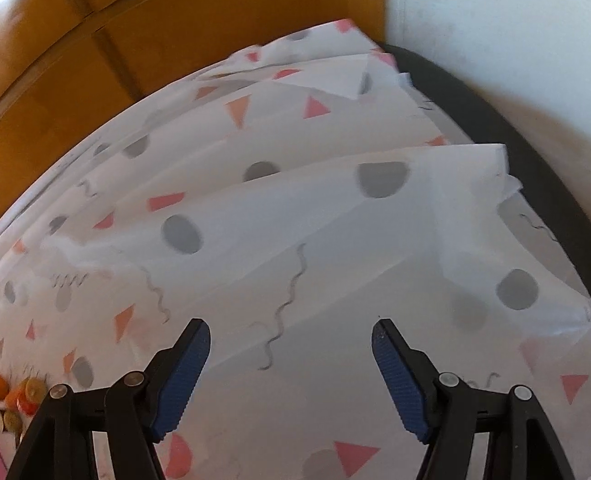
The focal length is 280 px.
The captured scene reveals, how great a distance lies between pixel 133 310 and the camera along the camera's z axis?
0.636 feet

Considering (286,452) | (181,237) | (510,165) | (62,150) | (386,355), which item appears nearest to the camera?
(386,355)

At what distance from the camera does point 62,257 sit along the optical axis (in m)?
0.228

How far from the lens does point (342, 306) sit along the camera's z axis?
0.171 meters

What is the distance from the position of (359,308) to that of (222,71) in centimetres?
29.0

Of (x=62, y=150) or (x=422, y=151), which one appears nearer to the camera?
(x=422, y=151)

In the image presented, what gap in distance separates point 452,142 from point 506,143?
0.237 ft

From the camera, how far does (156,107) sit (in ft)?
0.967

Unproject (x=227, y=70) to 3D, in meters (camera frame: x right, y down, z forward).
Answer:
(-0.076, -0.195, 0.274)

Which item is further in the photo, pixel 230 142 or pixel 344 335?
pixel 230 142

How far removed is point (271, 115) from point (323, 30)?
10.6 cm

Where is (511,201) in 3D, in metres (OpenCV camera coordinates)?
(0.186, -0.034, 0.188)

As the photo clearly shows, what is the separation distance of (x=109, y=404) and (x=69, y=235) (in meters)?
0.246

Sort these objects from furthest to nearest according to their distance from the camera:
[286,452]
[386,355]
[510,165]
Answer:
1. [510,165]
2. [286,452]
3. [386,355]

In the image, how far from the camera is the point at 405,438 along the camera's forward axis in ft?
0.423

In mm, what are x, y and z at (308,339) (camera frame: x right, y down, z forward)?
(8, 61, 166)

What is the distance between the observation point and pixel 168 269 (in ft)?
0.650

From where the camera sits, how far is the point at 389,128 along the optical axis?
0.764ft

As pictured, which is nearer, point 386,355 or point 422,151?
point 386,355

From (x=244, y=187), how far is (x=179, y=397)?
12.8 cm

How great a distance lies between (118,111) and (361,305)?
367 mm

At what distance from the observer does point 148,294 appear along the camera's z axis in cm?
19.8

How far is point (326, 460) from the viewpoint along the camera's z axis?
0.131 metres
